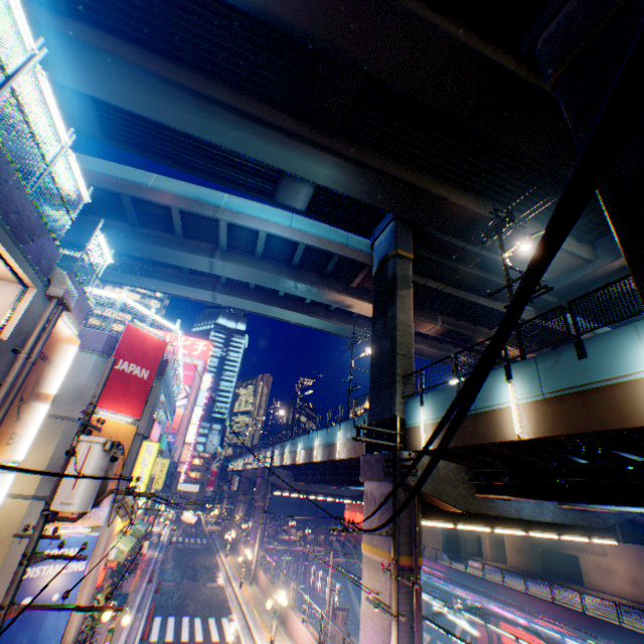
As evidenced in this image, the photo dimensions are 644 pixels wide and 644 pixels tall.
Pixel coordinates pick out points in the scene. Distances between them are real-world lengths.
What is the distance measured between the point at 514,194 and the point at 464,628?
41.7 m

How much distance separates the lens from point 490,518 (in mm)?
16938

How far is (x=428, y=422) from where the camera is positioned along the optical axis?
14.9m

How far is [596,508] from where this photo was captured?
53.0ft

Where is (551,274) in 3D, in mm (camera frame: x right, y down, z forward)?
(18253, -3794, 25562)

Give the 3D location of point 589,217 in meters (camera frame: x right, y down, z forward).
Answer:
(18.21, -7.10, 21.95)

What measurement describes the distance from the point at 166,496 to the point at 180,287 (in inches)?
1012

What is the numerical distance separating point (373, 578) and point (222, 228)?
79.0 feet

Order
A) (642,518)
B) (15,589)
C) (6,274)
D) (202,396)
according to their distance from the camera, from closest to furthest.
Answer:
(15,589) < (6,274) < (642,518) < (202,396)

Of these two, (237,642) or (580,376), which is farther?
(237,642)

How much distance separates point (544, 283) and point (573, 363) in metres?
21.0

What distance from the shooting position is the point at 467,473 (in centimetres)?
1591

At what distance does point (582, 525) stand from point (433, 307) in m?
19.6

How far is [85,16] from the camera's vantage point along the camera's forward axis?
1538 cm

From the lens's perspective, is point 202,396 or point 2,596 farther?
point 202,396

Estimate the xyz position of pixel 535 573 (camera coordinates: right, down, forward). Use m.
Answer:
(30.98, 36.38, 46.66)

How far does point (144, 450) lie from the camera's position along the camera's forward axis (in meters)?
17.1

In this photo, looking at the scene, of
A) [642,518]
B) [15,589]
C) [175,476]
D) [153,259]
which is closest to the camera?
[15,589]

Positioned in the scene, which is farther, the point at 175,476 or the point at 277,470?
the point at 277,470

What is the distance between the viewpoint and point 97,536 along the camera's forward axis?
555 inches

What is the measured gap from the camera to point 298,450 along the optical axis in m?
32.1

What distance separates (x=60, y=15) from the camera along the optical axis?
15.1 meters

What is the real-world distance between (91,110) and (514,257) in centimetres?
2978
